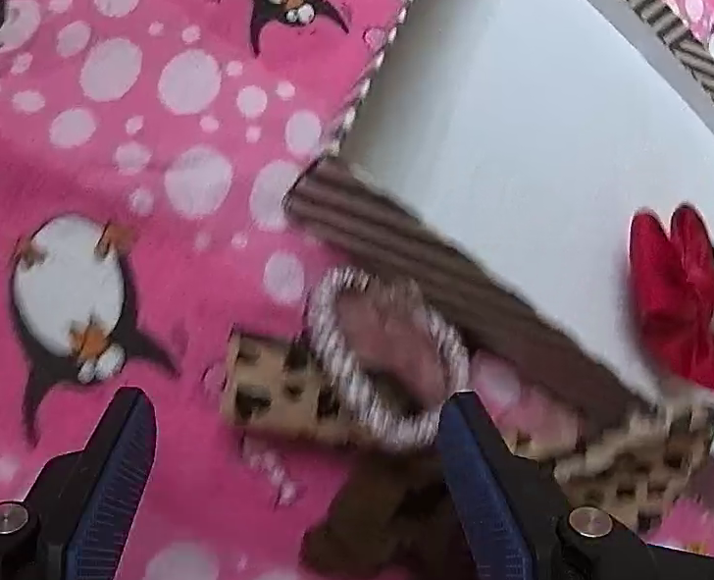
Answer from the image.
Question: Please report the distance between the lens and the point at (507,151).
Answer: 23.2 centimetres

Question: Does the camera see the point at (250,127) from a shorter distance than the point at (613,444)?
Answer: No

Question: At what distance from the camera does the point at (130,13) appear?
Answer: 16.6 centimetres

